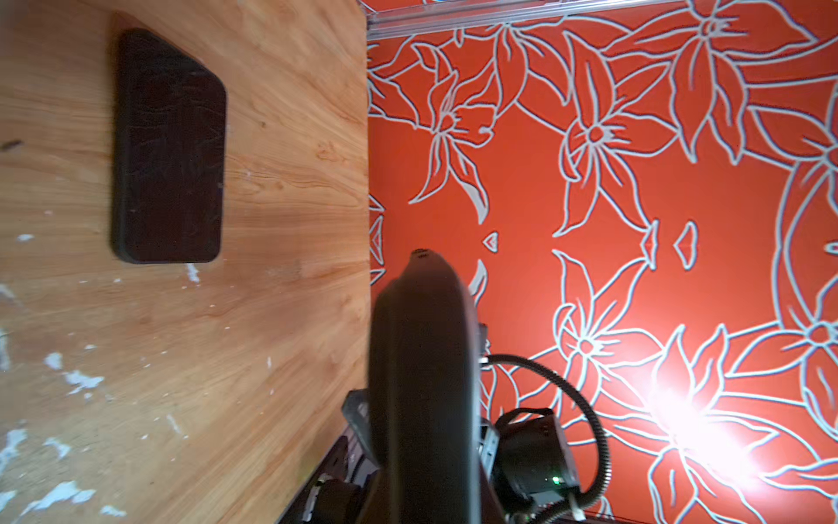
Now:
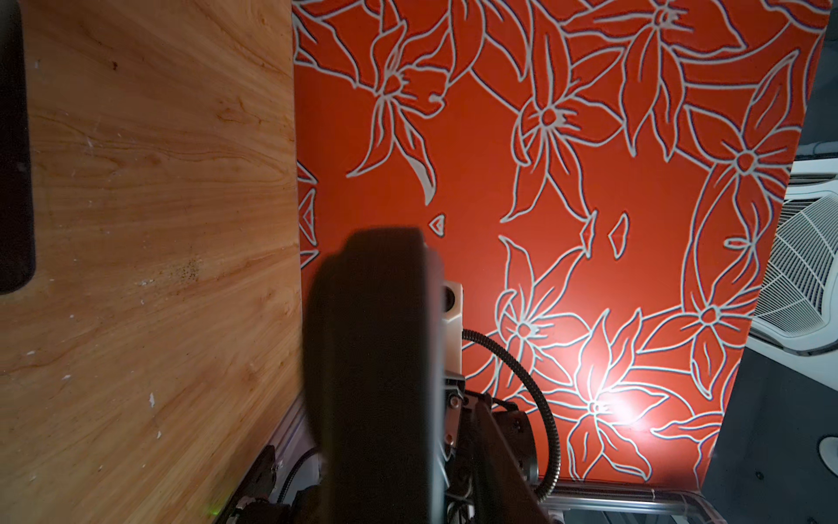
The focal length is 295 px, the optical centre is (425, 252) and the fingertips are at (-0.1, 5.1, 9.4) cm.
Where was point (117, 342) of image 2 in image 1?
[253, 311]
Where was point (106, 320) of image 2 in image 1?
[248, 293]
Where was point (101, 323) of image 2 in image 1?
[246, 295]
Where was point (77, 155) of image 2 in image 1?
[242, 181]
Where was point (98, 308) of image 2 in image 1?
[245, 284]
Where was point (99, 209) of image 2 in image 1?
[250, 216]
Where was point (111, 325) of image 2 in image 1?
[251, 298]
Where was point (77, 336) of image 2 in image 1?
[233, 301]
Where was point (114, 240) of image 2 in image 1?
[255, 238]
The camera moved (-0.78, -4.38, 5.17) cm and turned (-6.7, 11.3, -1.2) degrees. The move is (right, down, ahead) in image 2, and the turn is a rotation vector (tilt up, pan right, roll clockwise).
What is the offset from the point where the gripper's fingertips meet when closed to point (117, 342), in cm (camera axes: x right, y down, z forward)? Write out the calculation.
Same point in image 1: (253, 311)
Lens distortion: small
With the camera's turn undone = (253, 311) rotated by (6.7, -11.3, 1.2) degrees = (167, 277)
Disparity in y = 277 - 342 = -65 px
Pixels from centre = 277 - 252 = 25 px
Depth = (focal length · move down - pixels from centre · move ahead) / disparity = (295 · (-4.38) - 25 · 5.17) / (-65) = (-1292.1 - 129.25) / (-65) = -1421.35 / (-65) = 21.9 cm
Right of the camera ≈ -23.0 cm
Down from the camera ≈ 6.3 cm
Offset = (right, down, depth) - fingertips = (-23.0, 6.3, 21.9) - (-0.1, 5.1, 9.4) = (-22.9, 1.2, 12.5) cm
Between the fingers? no
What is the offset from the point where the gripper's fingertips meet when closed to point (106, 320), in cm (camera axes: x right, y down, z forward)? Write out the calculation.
Same point in image 1: (248, 293)
Lens distortion: small
With the camera's turn undone = (248, 293) rotated by (6.7, -11.3, 1.2) degrees = (159, 257)
Disparity in y = 257 - 320 = -63 px
Pixels from centre = 257 - 252 = 5 px
Depth = (focal length · move down - pixels from centre · move ahead) / disparity = (295 · (-4.38) - 5 · 5.17) / (-63) = (-1292.1 - 25.85) / (-63) = -1317.95 / (-63) = 20.9 cm
Right of the camera ≈ -22.8 cm
Down from the camera ≈ 4.6 cm
Offset = (right, down, depth) - fingertips = (-22.8, 4.6, 20.9) - (-0.1, 5.1, 9.4) = (-22.7, -0.5, 11.5) cm
Between the fingers? no
